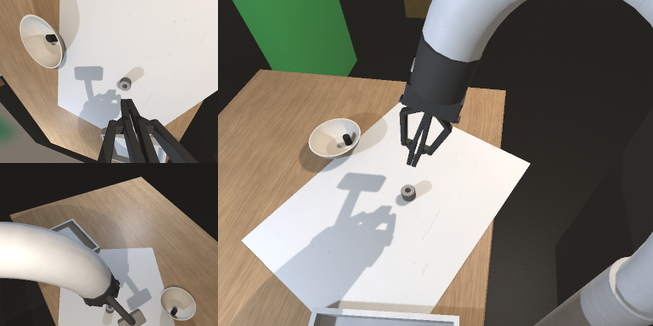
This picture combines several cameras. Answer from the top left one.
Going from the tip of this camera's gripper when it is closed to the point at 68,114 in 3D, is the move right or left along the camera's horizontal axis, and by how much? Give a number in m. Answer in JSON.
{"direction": "left", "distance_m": 0.198}

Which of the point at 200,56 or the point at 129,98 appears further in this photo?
the point at 129,98

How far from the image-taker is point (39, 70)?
0.970 ft

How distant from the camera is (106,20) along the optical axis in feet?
0.543

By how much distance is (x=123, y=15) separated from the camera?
15.4 centimetres

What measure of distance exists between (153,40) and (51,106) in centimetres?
43.9

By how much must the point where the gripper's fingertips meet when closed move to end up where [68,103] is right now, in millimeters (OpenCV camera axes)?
(-180, 50, 200)

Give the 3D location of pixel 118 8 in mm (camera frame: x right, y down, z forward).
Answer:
(15, -125, 152)

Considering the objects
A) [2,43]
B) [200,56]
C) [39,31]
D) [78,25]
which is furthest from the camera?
[2,43]

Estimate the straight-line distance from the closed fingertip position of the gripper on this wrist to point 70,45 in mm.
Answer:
184

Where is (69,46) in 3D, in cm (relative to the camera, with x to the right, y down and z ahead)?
(-9.7, -8.4, 21.7)

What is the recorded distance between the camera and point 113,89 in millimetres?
240

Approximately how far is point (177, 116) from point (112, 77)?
18.8cm

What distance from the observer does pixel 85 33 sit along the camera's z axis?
0.189 m

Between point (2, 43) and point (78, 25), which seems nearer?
point (78, 25)

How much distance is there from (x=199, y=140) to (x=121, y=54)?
200.6 centimetres

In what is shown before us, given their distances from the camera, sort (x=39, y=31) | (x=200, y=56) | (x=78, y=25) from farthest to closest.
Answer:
(x=39, y=31)
(x=78, y=25)
(x=200, y=56)

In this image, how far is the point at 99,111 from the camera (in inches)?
11.95

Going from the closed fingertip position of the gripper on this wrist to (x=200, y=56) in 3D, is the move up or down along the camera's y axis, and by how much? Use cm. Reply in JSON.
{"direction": "up", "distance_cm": 7.4}

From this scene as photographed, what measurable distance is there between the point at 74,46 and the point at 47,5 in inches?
3.63

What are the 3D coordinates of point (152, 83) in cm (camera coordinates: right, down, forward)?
(9.6, 0.4, 19.9)

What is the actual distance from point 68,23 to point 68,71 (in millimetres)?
122

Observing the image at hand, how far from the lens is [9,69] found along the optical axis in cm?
34.8

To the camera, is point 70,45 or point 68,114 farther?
point 68,114

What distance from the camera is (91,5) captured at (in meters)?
0.161

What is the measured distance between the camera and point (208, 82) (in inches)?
6.47

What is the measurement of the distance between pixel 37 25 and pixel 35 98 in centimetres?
32.5
